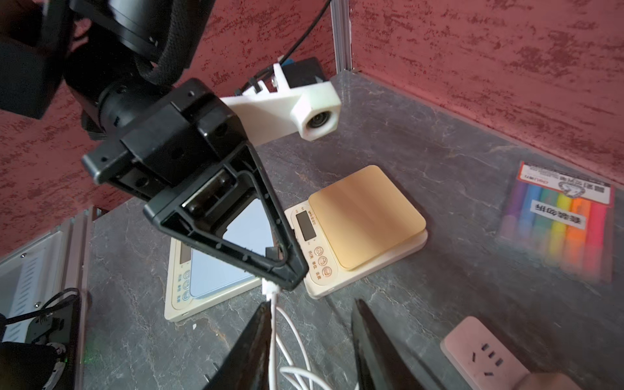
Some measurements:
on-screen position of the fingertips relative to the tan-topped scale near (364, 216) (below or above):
Below.
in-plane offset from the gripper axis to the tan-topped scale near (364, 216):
77 millimetres to the right and 77 millimetres down.
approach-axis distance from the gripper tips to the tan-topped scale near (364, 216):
195 millimetres.
